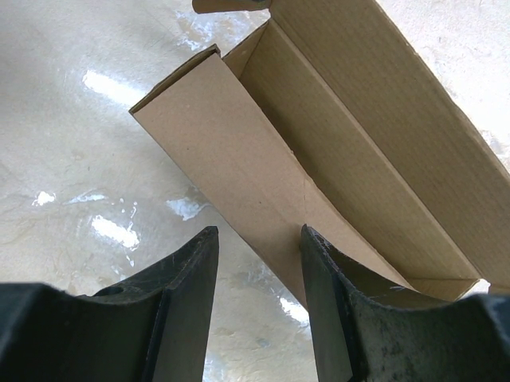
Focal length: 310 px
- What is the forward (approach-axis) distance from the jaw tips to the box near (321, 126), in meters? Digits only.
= 0.06
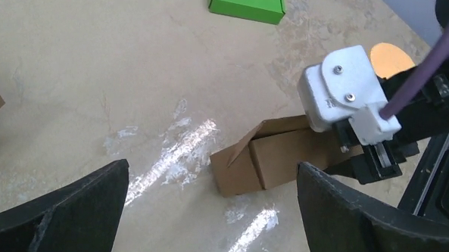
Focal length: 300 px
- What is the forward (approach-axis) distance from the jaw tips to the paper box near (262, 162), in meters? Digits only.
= 0.07
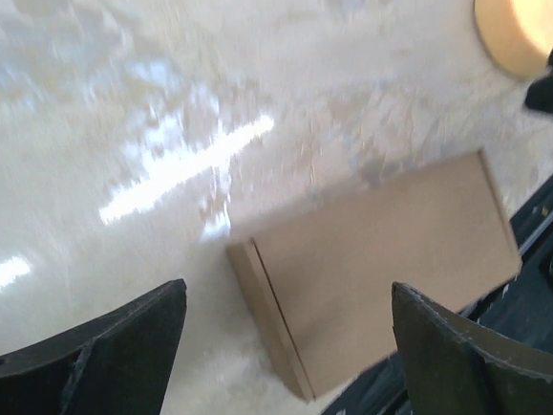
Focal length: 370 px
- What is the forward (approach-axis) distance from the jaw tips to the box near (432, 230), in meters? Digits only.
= 0.07
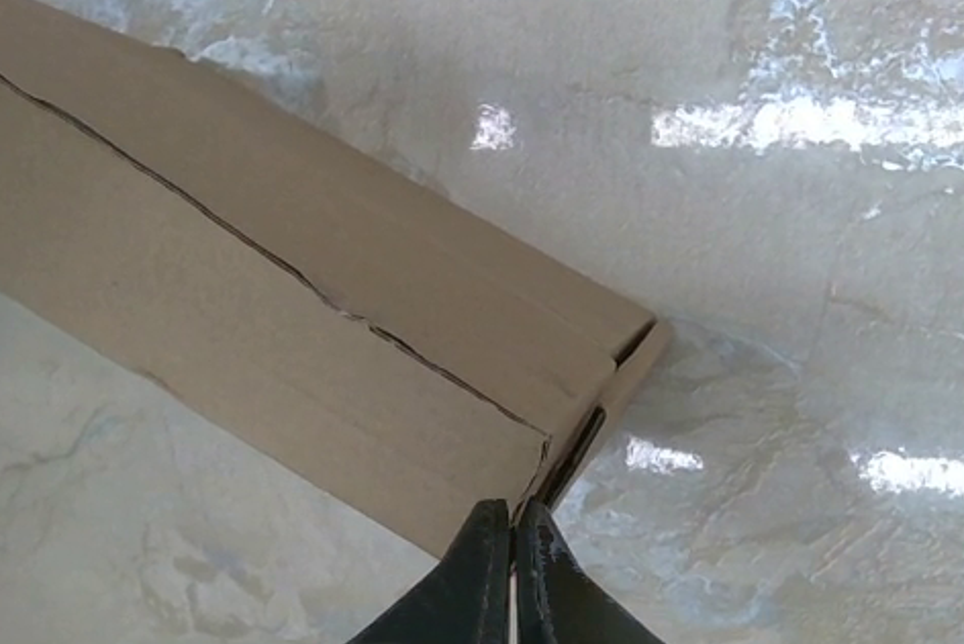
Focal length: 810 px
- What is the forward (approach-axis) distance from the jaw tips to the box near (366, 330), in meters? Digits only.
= 0.04
